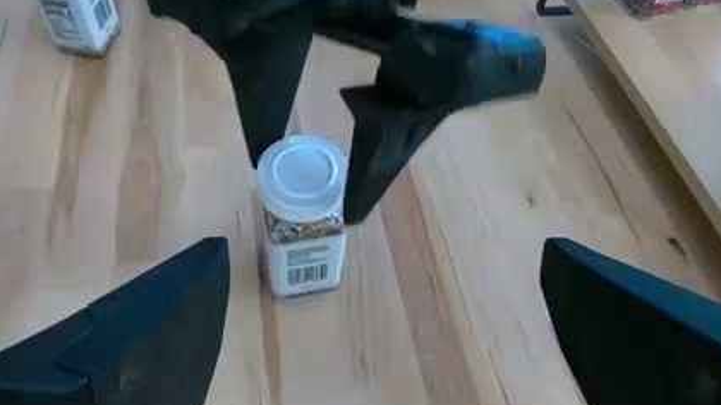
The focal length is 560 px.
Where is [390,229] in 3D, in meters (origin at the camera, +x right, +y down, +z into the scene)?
(0.020, 0.018, 0.384)

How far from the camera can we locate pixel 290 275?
0.32m

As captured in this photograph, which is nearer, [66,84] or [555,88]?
[66,84]

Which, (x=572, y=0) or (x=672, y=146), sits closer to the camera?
(x=672, y=146)

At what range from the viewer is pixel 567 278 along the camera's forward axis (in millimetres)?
98

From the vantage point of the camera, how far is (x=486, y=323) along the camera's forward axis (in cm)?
35.3

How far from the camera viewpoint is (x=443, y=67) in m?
0.18

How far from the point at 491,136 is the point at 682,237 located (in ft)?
0.49

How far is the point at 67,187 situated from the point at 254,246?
14.0 centimetres

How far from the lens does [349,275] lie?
0.36 metres

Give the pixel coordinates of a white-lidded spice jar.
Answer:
[301,217]

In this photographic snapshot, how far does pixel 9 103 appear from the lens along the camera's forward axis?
0.41 meters

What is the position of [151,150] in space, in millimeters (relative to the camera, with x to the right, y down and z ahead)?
(-154, -39, 401)

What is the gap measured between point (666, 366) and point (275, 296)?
292mm

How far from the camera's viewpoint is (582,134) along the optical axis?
0.45 metres

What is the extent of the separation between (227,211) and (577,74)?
0.32m

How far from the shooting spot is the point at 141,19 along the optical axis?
47.6 centimetres

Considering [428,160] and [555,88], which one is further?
[555,88]
